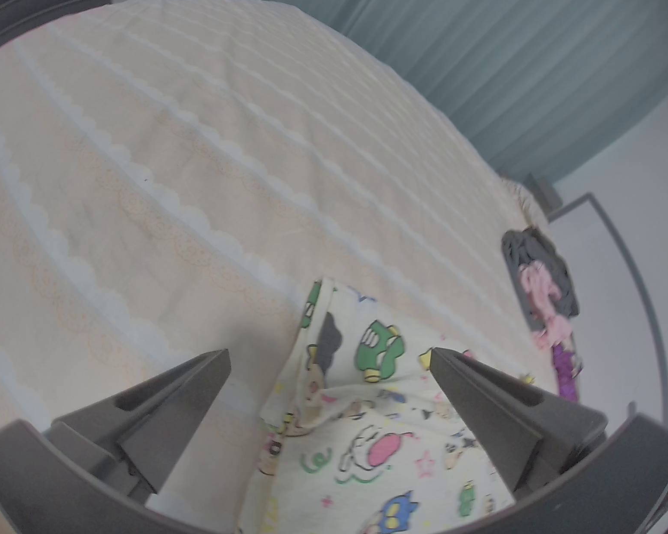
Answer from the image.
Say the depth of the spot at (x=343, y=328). Approximately 16.3 cm.
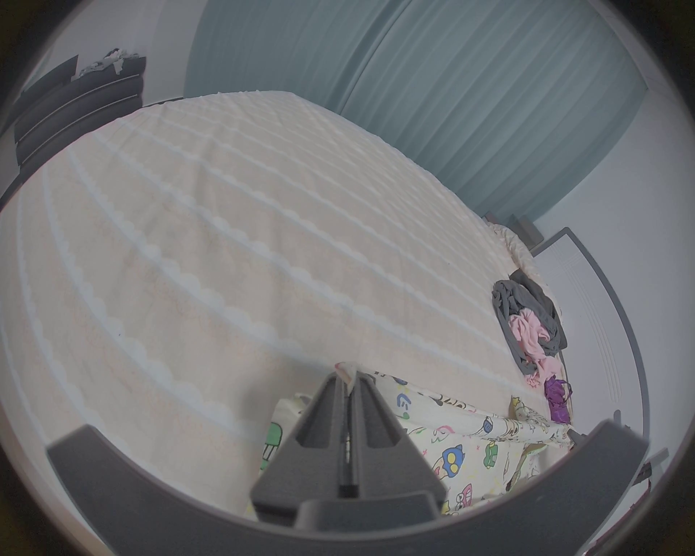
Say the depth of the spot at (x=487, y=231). Approximately 85.7 cm.
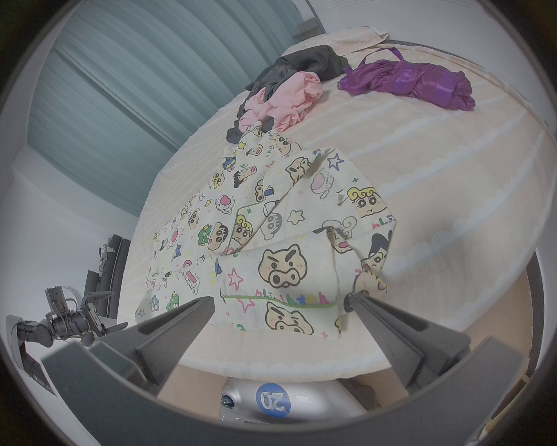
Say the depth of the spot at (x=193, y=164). Approximately 58.3 cm.
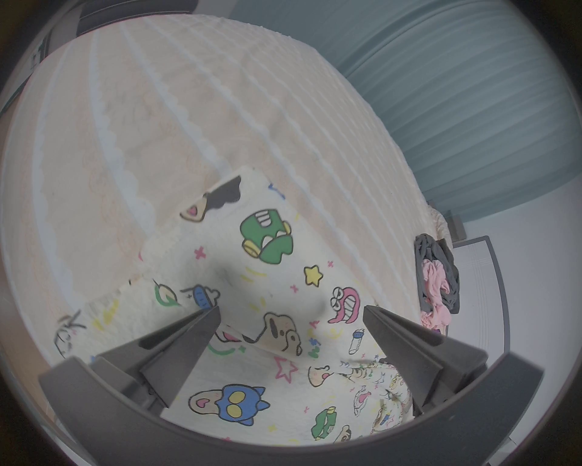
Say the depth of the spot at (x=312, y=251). Approximately 16.1 cm.
